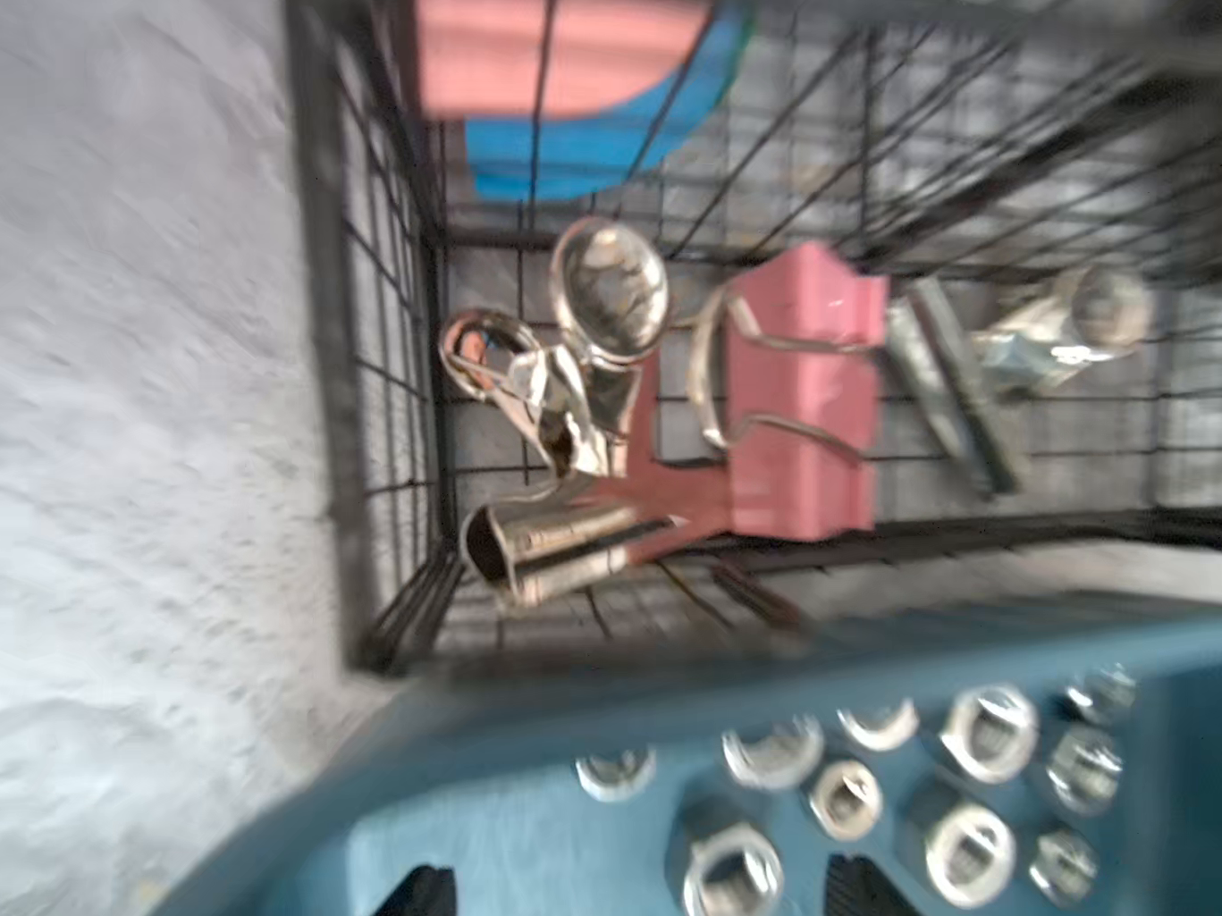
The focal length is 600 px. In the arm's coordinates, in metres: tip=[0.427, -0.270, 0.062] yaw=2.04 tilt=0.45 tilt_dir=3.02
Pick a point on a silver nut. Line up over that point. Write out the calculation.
Silver nut: at (844, 790)
Spot straight below the gripper: (596, 772)
Error right in the picture ≈ 0.063 m
Error up in the picture ≈ -0.013 m
Picture right, in the arm's axes = (cos(yaw), sin(yaw)) = (cos(2.04), sin(2.04)) = (-0.452, 0.892)
Picture up, in the arm's axes = (-sin(yaw), cos(yaw)) = (-0.892, -0.452)
Move = error right × picture right + error up × picture up = 0.063 × (-0.452, 0.892) + (-0.013) × (-0.892, -0.452) = (-0.017, 0.062) m
Goal = tip + move = (0.427, -0.270) + (-0.017, 0.062) = (0.410, -0.208) m
Distance to move = √((-0.017)² + 0.062²) = 0.064 m
Lined up already (within 0.02 m)? 0.064 ≥ 0.02, so no
